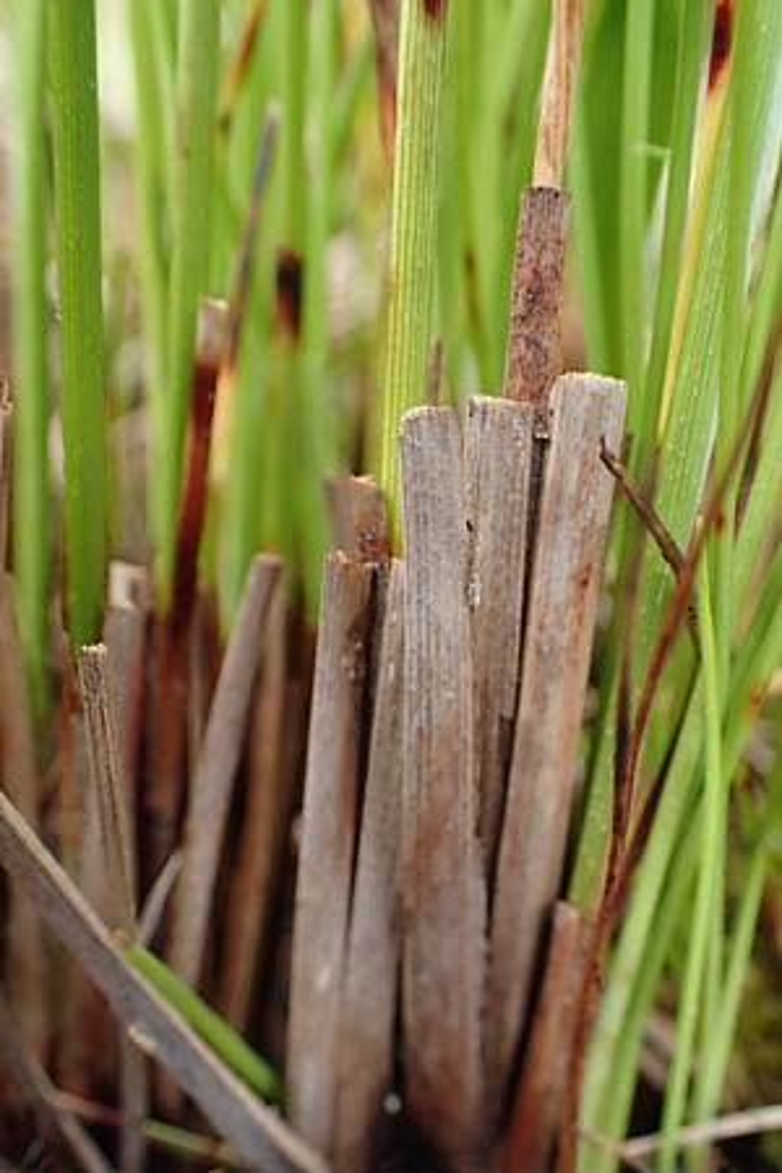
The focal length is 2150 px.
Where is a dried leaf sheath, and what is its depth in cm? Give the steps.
Location: (439, 796)
Edges: (434, 410), (454, 1156)
Span in pixels = √((454 − 434)² + (1156 − 410)²) = 746 px
Actual span ≈ 5.2 cm
Depth = focal length × actual span ÷ span in pixels = 2150 × 5.2 ÷ 746 = 15.0 cm
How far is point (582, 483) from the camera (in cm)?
14.2
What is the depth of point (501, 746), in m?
0.153
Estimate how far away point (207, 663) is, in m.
0.171
